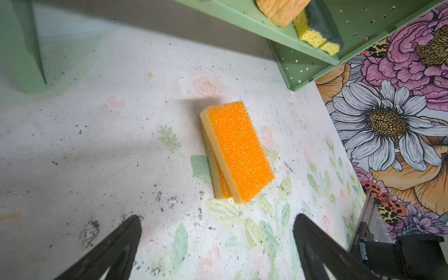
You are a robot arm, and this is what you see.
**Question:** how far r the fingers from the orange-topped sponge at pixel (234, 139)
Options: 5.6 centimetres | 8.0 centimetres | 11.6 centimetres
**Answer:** 11.6 centimetres

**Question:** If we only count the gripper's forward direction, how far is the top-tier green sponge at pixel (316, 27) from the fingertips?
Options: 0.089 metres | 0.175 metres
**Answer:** 0.175 metres

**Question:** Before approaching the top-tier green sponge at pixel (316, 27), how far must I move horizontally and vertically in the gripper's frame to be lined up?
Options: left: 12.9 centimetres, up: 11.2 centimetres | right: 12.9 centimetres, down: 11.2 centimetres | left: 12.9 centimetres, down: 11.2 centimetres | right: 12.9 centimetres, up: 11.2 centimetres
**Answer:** right: 12.9 centimetres, up: 11.2 centimetres

